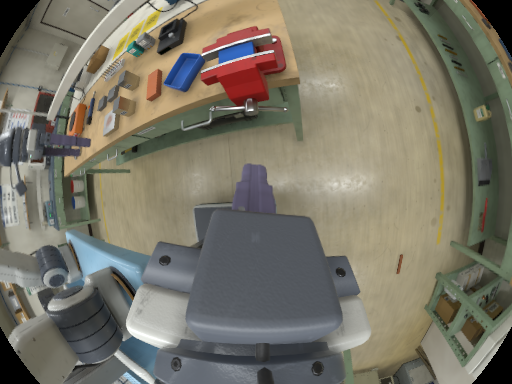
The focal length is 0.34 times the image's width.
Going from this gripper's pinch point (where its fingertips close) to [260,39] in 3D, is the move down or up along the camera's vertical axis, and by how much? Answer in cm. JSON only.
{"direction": "up", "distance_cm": 26.2}

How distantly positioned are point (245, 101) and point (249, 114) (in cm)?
2.9

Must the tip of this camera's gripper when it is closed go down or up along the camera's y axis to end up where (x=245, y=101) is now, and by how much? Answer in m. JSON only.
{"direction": "up", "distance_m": 0.160}

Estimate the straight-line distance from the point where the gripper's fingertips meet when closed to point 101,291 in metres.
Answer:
0.306

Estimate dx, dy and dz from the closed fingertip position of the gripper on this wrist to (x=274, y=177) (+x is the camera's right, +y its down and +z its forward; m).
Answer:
(0.130, -0.081, 1.027)

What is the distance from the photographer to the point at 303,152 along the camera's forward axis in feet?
3.694

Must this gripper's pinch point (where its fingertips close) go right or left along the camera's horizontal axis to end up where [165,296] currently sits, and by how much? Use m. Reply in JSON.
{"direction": "left", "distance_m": 0.026}

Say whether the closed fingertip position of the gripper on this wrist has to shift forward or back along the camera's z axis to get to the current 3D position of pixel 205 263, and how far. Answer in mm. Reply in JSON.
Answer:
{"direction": "back", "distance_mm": 134}

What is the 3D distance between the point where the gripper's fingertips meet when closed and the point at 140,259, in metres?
0.215

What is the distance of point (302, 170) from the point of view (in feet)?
3.733

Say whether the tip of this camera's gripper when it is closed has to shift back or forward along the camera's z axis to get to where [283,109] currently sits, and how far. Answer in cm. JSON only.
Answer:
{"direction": "forward", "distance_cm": 16.9}

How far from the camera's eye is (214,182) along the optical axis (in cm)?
132.7

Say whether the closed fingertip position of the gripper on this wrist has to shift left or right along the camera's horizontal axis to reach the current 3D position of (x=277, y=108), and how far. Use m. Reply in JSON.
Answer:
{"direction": "right", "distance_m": 0.047}

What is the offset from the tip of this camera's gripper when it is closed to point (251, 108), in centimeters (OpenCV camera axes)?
(-0.7, -14.2, 14.3)

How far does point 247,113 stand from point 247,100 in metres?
0.027

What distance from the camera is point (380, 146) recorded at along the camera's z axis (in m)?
0.965

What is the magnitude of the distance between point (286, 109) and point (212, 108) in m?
0.153

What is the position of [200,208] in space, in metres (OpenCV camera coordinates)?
(-0.372, 0.111, 1.125)

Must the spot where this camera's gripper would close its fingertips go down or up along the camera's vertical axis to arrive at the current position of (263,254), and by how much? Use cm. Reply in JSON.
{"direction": "down", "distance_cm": 3.4}

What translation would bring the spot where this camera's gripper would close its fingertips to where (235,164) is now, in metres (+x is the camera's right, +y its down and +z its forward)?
(-0.149, -0.183, 1.100)
